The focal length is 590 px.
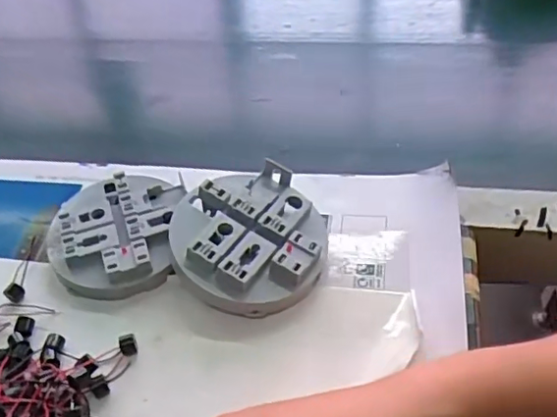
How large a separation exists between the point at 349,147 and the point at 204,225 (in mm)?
918

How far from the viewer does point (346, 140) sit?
125.0 centimetres

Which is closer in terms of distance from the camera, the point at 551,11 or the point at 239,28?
the point at 551,11

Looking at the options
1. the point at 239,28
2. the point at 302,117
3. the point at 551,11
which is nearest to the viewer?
the point at 551,11

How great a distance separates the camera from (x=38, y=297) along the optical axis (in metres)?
0.381

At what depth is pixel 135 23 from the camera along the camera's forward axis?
1.009 m

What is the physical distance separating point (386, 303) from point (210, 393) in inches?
4.77

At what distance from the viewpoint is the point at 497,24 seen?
0.803 meters

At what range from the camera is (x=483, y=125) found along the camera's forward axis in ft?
4.088

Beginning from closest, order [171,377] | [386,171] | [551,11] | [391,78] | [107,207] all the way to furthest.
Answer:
[171,377], [107,207], [551,11], [391,78], [386,171]

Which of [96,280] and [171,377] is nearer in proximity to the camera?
[171,377]

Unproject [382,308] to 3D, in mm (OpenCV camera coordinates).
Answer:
(64, 62, 365)

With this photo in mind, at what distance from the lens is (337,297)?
374 mm

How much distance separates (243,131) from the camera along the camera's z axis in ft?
4.281

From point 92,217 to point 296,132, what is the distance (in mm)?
856

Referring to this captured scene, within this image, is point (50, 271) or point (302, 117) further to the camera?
point (302, 117)

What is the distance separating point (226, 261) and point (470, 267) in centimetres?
16.0

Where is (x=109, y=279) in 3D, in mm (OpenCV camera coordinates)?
(-110, 46, 376)

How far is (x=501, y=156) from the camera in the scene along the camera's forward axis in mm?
1373

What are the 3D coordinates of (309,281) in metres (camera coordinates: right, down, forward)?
(0.020, 0.045, 0.367)

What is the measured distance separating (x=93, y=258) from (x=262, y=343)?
127 millimetres

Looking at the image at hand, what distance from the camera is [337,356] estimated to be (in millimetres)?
351

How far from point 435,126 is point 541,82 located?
0.686ft
